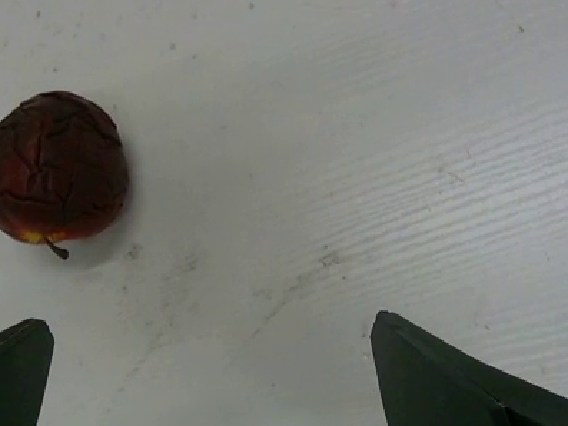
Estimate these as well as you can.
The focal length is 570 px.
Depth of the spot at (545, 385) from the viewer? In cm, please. about 21.9 centimetres
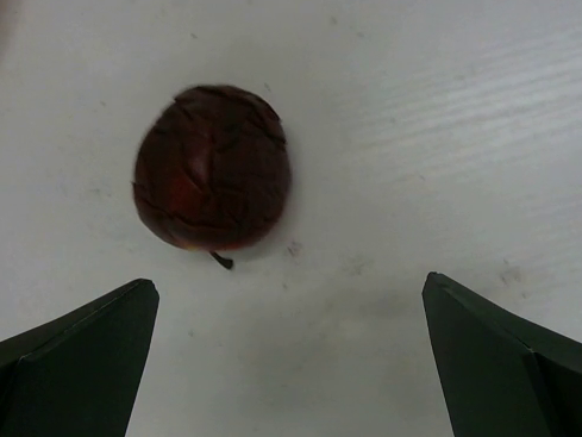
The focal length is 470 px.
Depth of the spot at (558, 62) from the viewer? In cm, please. about 18.9 centimetres
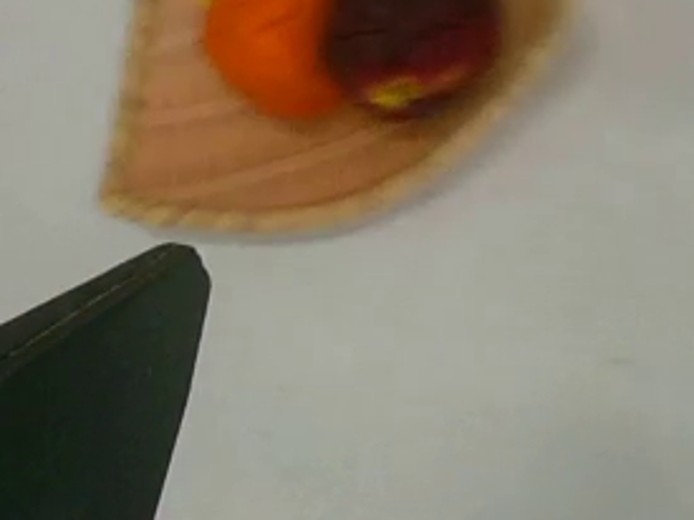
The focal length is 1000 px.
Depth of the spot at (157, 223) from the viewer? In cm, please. about 44.1 centimetres
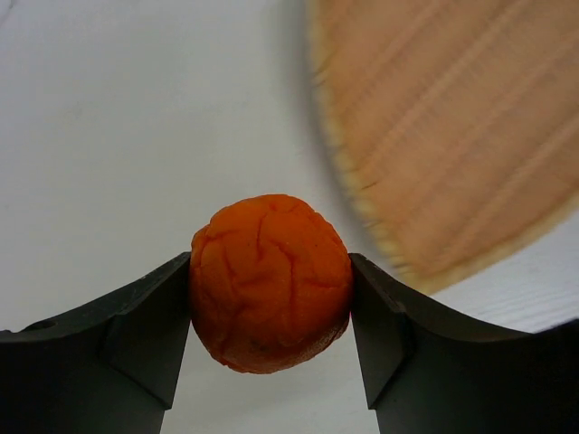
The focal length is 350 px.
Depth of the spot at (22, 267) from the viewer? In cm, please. about 27.9 centimetres
